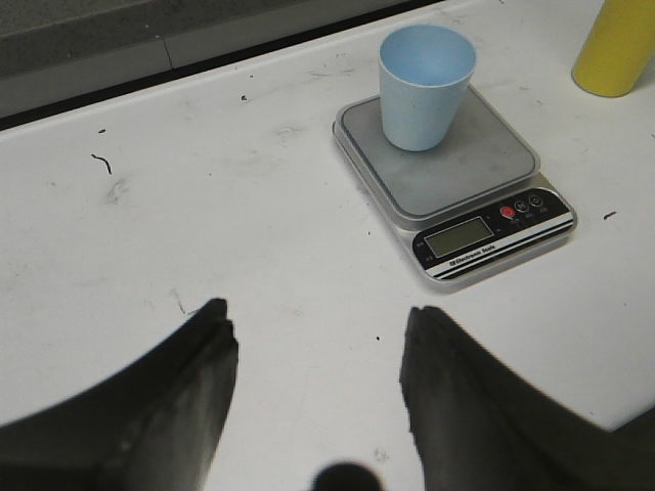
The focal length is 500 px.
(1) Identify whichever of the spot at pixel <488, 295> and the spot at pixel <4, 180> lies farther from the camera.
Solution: Of the two, the spot at pixel <488, 295> and the spot at pixel <4, 180>, the farther is the spot at pixel <4, 180>.
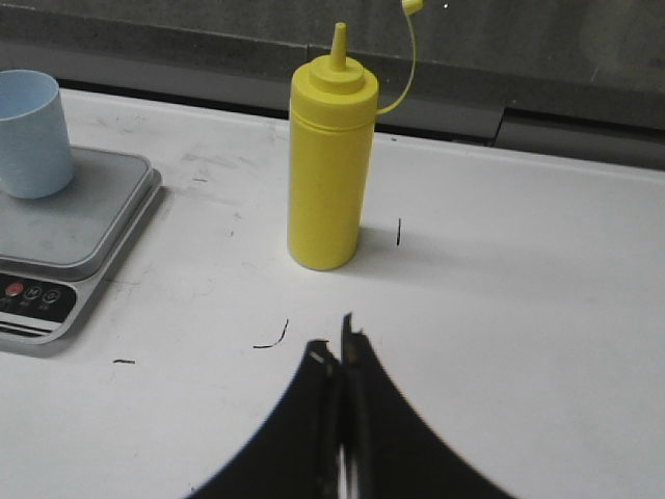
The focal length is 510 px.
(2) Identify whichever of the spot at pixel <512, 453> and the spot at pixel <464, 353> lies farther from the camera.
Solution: Of the two, the spot at pixel <512, 453> and the spot at pixel <464, 353>, the farther is the spot at pixel <464, 353>.
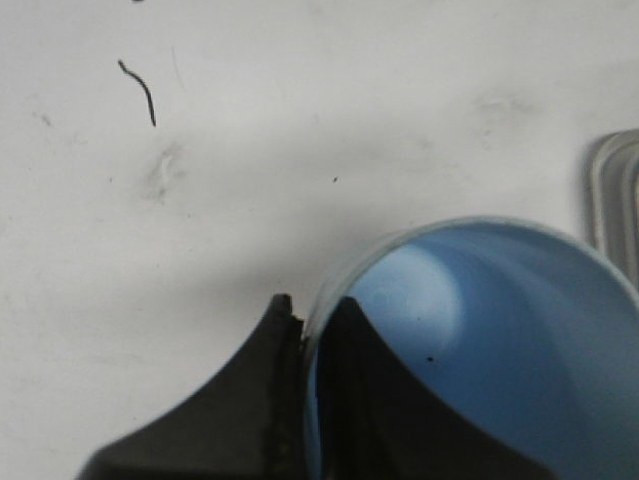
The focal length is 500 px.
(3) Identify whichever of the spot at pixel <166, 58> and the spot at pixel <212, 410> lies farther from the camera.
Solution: Of the two, the spot at pixel <166, 58> and the spot at pixel <212, 410>, the farther is the spot at pixel <166, 58>.
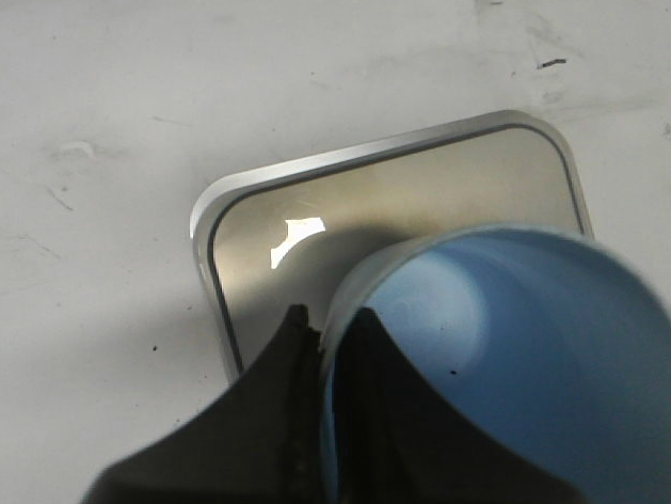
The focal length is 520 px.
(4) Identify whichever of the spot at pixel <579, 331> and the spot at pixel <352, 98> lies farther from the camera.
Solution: Of the two, the spot at pixel <579, 331> and the spot at pixel <352, 98>, the farther is the spot at pixel <352, 98>.
